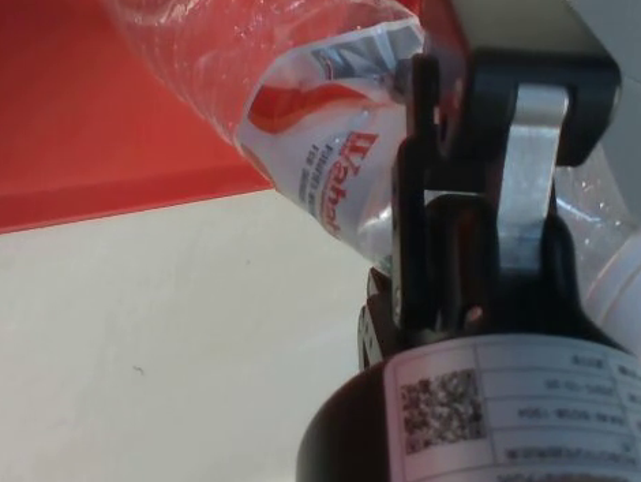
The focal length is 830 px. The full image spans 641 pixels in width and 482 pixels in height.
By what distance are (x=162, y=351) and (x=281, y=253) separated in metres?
0.09

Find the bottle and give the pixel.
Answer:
[277,75]

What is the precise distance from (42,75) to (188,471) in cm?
38.1

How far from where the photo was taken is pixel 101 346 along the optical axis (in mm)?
455

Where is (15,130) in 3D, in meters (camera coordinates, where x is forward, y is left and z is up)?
(0.324, 0.119, 0.043)

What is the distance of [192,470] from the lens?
621 millimetres

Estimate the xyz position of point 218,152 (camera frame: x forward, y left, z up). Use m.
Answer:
(0.414, 0.051, 0.044)

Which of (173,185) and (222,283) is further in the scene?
(222,283)

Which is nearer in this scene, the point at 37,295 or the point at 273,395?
the point at 37,295

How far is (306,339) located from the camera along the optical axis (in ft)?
2.01

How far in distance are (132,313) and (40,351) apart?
5.3cm

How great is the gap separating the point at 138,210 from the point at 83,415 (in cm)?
15.8

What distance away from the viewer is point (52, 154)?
1.130 ft

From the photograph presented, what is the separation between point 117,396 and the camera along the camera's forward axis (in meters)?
0.50

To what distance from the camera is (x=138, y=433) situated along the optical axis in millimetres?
536

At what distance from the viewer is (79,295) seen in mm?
417

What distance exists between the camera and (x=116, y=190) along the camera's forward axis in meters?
0.38

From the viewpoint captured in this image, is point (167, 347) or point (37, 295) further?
point (167, 347)
